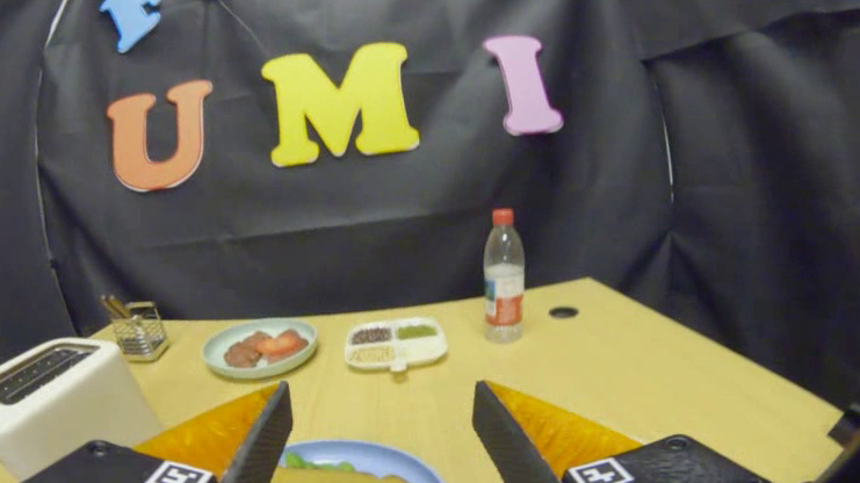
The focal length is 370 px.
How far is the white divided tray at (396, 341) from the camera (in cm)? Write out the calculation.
Physical span ≈ 16.5 cm
Opposite edges: (344, 351), (446, 340)
Span in pixels = √((446 − 344)² + (351 − 340)²) = 103 px
Depth = focal length × physical span ÷ span in pixels = 370 × 16.5 ÷ 103 = 59.3 cm
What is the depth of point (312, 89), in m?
0.839
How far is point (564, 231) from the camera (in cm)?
91.0
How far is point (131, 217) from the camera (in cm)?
80.3
